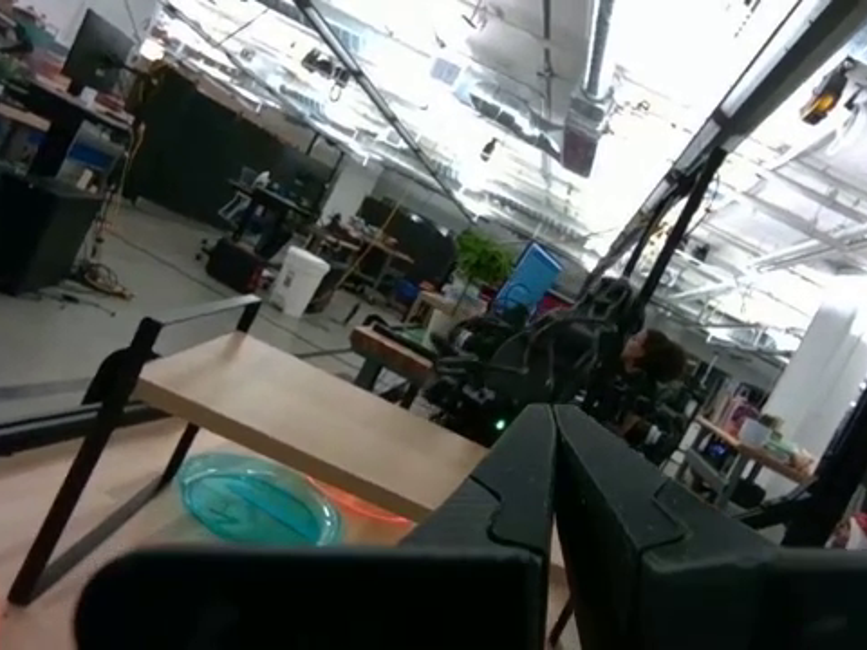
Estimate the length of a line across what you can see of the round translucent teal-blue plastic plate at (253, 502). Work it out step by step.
Real size: about 16.1 cm
Edge pixels: (181, 492), (336, 509)
Size in the image = sqrt((336 - 181)^2 + (509 - 492)^2) = 156 px
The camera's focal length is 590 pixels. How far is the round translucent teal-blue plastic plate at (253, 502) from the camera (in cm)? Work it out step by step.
Distance from the camera = focal length * real size / size in the image = 590 * 16.1 / 156 = 60.9 cm
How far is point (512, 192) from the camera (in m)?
5.090
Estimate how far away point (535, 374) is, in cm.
64.5
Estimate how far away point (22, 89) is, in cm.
332.5
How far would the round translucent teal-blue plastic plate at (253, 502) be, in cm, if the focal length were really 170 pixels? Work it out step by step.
Distance from the camera = focal length * real size / size in the image = 170 * 16.1 / 156 = 17.5 cm
